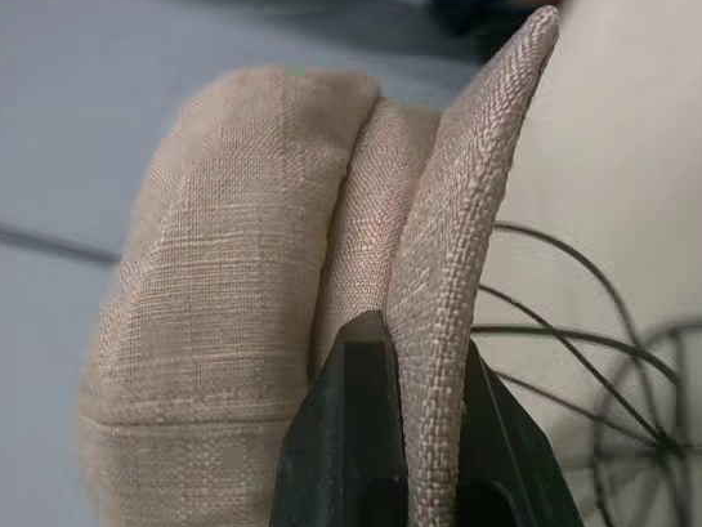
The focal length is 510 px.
- Which lies at a shorter distance from the camera: the fabric at (232, 361) or the point at (526, 428)?
- the point at (526, 428)
- I'm wondering how far the point at (255, 295) is from the fabric at (232, 361).
- 0.5 inches
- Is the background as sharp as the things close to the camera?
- No, the background is blurrier than the things close to the camera.
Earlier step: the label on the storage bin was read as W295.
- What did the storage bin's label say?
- It said W295.
- How far does the point at (231, 306) lie from the point of view of this shot?
- 3.9 inches
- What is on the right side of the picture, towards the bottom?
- It is a dark object made of thin, curved wires.
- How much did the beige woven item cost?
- The photo can't show what it cost, so I can't tell.
